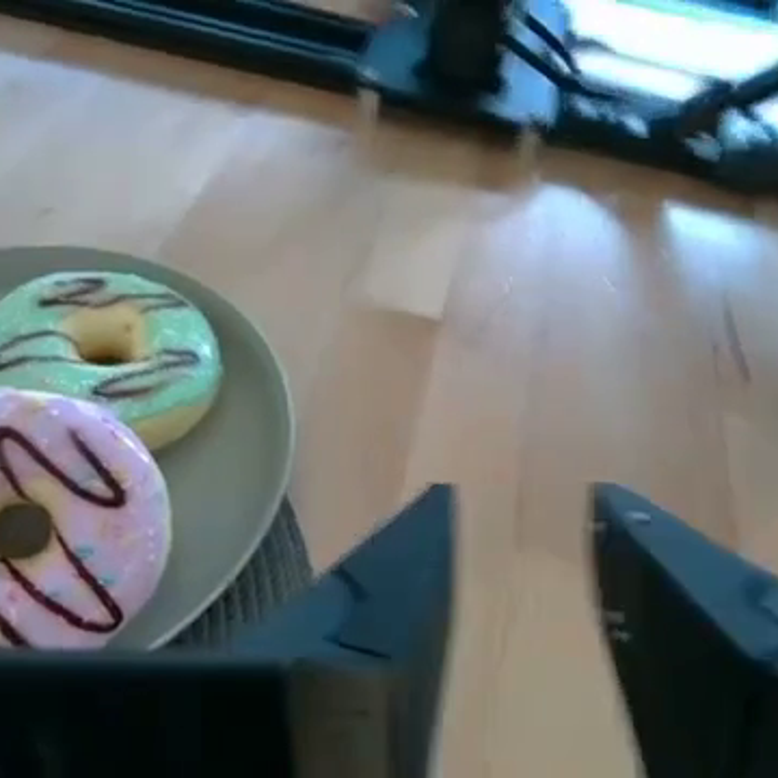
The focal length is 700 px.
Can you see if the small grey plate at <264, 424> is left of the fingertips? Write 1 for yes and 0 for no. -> 1
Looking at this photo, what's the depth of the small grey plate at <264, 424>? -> Maybe 270 millimeters.
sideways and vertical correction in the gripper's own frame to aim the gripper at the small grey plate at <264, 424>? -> It's 82 millimeters left and 47 millimeters down in the gripper's frame.
